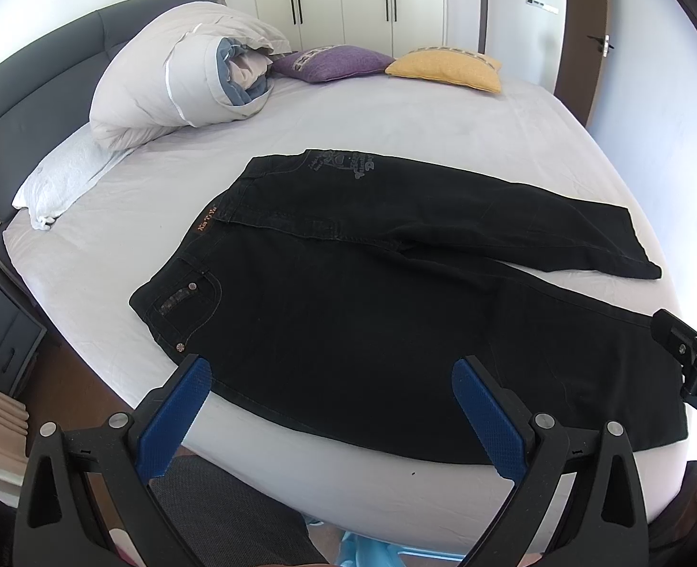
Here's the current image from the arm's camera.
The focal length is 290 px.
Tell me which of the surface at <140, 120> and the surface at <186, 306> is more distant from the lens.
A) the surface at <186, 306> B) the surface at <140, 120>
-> B
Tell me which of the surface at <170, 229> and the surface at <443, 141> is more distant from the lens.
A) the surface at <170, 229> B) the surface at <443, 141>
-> B
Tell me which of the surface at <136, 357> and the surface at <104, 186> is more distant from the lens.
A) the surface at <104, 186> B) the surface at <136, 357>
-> A
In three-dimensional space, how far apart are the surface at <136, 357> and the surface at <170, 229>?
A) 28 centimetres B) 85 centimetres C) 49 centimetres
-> A
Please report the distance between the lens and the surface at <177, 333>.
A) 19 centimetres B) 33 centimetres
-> B
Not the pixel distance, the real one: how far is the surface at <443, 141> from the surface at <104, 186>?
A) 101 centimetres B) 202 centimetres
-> A
